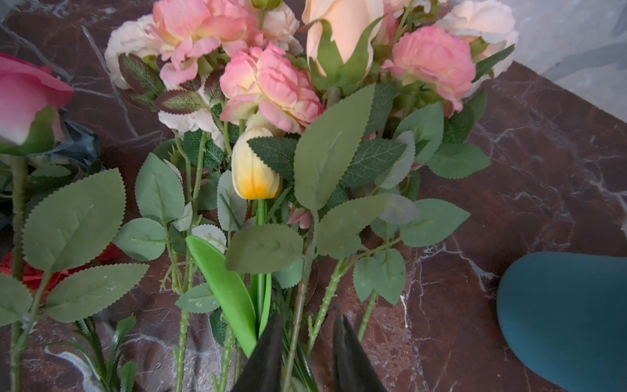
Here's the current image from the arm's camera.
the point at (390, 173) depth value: 15.2 centimeters
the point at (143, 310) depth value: 19.6 centimeters
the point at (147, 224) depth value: 17.4 centimeters
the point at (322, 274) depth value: 20.5 centimeters
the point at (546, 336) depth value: 15.8 centimeters
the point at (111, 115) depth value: 22.5 centimeters
